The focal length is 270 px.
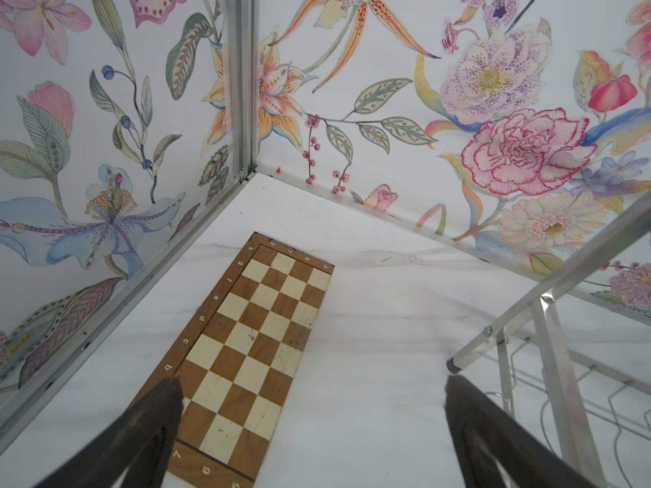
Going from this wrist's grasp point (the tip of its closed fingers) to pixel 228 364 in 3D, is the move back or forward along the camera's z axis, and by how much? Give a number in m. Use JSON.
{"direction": "forward", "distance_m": 0.165}

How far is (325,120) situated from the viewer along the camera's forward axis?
0.470 metres

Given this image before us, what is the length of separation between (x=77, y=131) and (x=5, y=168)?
65 millimetres

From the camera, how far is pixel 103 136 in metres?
0.283

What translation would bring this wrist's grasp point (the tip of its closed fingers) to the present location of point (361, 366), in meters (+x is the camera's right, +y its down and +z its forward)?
(0.044, 0.082, 0.222)

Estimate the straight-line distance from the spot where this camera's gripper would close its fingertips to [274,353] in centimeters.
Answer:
19.5

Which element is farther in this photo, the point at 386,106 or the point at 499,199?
the point at 499,199

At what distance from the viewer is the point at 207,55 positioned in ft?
1.242

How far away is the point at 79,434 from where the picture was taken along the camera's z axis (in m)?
0.227

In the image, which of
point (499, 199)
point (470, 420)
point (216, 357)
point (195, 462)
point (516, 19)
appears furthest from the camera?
point (499, 199)

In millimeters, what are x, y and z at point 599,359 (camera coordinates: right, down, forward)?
(378, 149, 397)

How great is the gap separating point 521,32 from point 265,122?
15.38 inches

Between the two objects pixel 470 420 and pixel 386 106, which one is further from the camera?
pixel 386 106

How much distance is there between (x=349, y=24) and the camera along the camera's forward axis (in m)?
0.377

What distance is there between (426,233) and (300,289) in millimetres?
291

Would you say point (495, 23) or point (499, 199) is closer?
point (495, 23)

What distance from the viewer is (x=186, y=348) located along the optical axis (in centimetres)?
26.1

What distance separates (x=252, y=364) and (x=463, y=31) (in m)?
0.447

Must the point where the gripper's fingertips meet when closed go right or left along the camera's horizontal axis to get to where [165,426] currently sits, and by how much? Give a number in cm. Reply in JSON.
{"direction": "left", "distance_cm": 4.5}

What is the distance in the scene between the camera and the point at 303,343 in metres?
0.291

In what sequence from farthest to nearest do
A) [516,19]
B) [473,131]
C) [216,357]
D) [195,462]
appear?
[473,131]
[516,19]
[216,357]
[195,462]

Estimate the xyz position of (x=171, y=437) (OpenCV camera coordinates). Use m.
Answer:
(-0.050, 0.058, 0.087)

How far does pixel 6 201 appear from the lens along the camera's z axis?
0.223 metres

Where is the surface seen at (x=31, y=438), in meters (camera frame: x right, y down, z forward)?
(-0.243, 0.151, 0.219)

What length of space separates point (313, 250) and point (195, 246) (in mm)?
167

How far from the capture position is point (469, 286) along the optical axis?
434 mm

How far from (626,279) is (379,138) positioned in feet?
1.549
